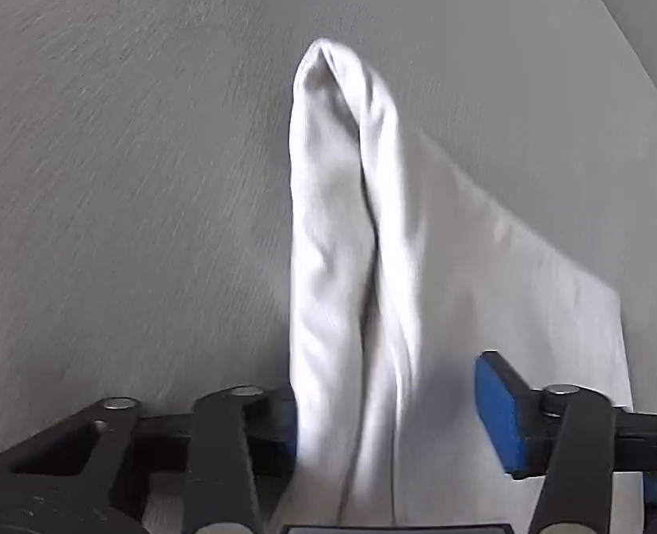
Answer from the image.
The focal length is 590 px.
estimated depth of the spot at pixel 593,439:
80 millimeters
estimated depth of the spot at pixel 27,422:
101 millimeters
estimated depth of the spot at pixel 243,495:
72 millimeters
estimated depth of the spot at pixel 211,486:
74 millimeters
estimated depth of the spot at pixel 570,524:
61 millimeters
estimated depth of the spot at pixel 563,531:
60 millimeters
